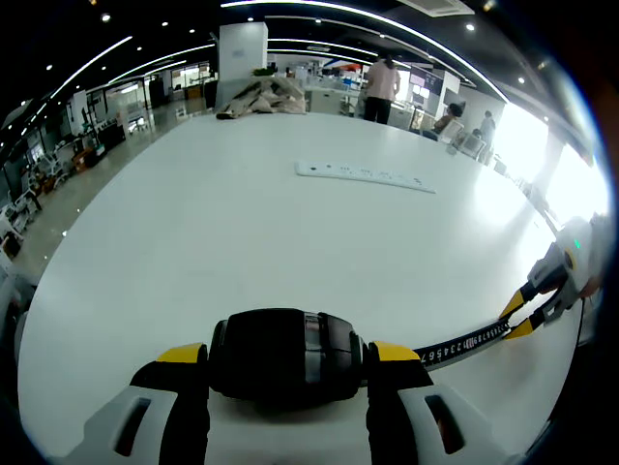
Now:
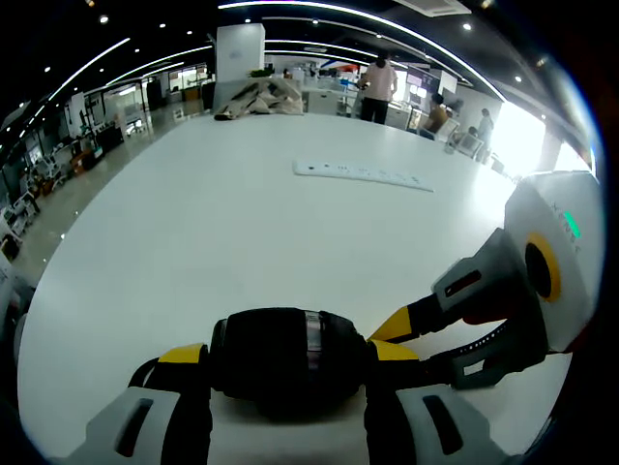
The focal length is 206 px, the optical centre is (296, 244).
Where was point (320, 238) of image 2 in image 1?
[321, 240]
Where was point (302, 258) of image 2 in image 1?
[302, 259]
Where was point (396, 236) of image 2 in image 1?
[397, 238]
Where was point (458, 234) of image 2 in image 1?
[459, 236]
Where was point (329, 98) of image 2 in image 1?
[332, 97]
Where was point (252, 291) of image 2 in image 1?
[253, 292]
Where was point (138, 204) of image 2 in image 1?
[140, 203]
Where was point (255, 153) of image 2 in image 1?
[257, 153]
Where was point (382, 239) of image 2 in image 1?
[383, 241]
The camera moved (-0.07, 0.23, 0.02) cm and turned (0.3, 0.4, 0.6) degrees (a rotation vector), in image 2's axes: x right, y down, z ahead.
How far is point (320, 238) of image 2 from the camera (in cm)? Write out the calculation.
Match in image 1: (321, 240)
Lens distortion: small
With the camera's turn undone = (321, 240) rotated by (-0.3, -0.4, -0.6) degrees = (320, 241)
Parallax in y = 241 - 238 = 3 px, too small to triangulate
Estimated depth ~ 23.2 cm
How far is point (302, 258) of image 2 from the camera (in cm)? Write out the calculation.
Match in image 1: (302, 259)
Lens distortion: small
With the camera's turn undone = (302, 259) rotated by (-0.3, -0.4, -0.6) degrees = (301, 260)
Parallax in y = 260 - 258 = 2 px, too small to triangulate
Estimated depth ~ 21.1 cm
